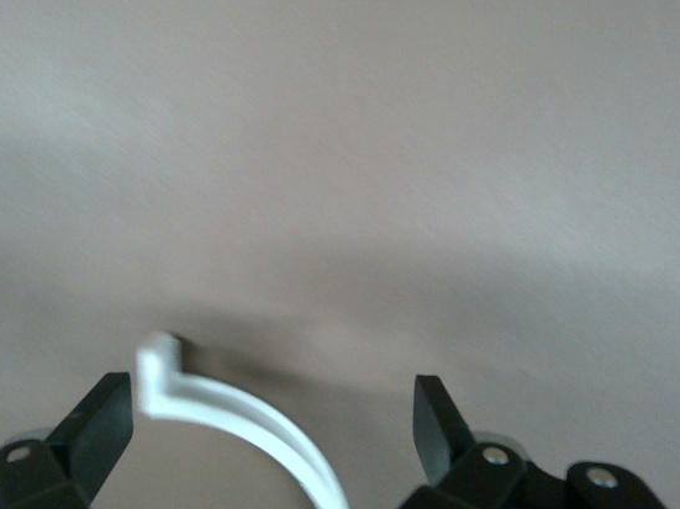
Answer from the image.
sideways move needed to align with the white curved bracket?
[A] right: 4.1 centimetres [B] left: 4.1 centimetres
B
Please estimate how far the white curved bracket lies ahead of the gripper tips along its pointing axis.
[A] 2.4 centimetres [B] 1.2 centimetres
A
